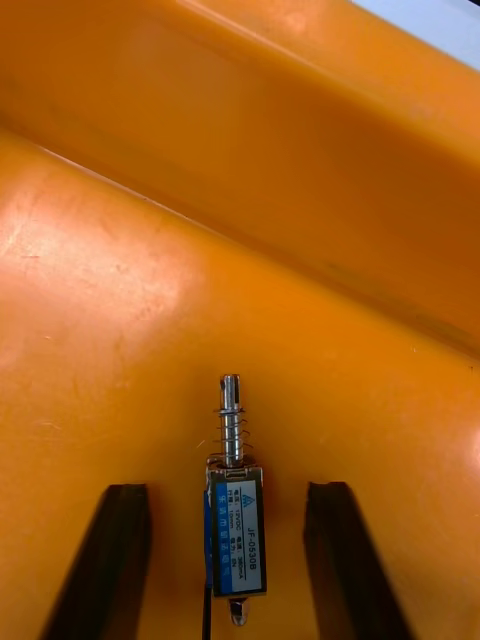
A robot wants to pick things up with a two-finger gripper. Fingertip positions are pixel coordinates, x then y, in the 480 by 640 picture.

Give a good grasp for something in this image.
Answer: [[162, 478], [295, 473]]

